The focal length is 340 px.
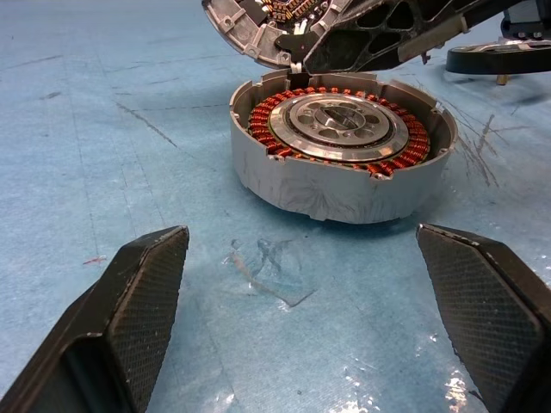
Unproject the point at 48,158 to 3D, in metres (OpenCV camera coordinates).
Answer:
(-0.113, -0.026, 0.166)

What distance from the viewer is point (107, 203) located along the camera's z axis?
0.145m

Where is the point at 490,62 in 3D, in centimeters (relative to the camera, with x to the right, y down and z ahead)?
(15.5, -10.8, 24.3)

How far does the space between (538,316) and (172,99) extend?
0.723ft

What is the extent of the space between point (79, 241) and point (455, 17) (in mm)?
151

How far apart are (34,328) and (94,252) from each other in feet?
0.106

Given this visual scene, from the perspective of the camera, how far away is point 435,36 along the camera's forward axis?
0.108m

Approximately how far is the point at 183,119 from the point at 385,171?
12.9 centimetres

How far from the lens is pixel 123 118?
0.201 metres

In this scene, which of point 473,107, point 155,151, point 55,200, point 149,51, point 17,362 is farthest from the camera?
point 149,51

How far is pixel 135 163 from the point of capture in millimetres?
169

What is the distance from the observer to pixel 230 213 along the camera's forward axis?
0.477ft

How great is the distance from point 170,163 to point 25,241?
0.229ft

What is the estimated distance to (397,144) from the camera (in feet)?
0.464

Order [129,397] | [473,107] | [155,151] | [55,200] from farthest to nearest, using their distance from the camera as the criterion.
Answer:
[473,107]
[155,151]
[55,200]
[129,397]

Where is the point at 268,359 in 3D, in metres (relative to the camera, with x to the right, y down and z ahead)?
(-0.002, 0.043, 0.098)

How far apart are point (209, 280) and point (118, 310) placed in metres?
0.056

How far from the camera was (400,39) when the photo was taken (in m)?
0.110

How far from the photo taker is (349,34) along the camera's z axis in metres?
0.116

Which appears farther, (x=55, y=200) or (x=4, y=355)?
(x=55, y=200)

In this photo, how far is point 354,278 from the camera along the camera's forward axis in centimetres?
12.3

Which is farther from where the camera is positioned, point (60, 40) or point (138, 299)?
point (60, 40)

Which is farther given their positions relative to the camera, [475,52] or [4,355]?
[475,52]
